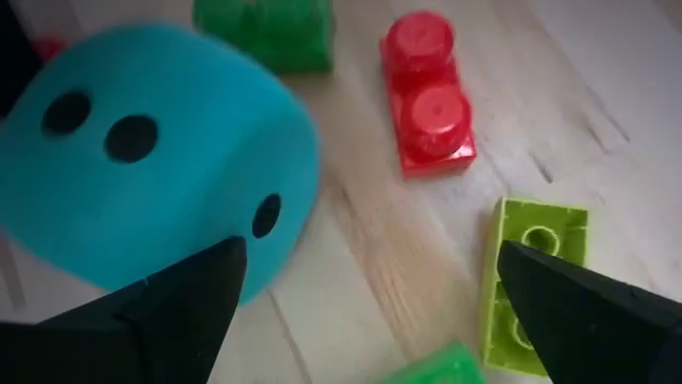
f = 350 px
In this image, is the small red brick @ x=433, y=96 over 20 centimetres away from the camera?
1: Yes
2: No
2

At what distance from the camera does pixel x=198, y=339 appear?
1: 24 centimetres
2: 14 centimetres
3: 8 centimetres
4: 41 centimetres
3

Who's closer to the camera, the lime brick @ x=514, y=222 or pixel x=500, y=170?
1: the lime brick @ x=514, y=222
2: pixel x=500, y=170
1

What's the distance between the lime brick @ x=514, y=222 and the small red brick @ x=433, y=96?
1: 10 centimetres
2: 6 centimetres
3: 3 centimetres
2

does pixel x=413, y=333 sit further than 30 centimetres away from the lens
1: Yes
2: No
2

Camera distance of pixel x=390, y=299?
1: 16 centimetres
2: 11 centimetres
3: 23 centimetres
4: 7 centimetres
1

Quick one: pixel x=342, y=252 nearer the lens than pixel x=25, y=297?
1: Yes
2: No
1

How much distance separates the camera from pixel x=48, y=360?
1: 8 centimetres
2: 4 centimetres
2

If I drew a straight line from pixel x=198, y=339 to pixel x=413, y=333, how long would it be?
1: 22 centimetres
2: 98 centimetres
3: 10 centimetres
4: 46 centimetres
3

